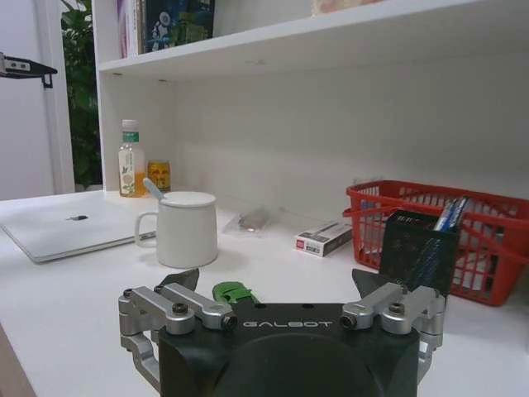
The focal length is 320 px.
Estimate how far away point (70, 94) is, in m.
2.125
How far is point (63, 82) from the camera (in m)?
2.055
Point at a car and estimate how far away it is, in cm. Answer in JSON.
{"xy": [233, 291], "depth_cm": 36.2}
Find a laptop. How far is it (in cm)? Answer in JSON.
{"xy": [70, 227], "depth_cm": 57.3}
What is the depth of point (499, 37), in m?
0.407
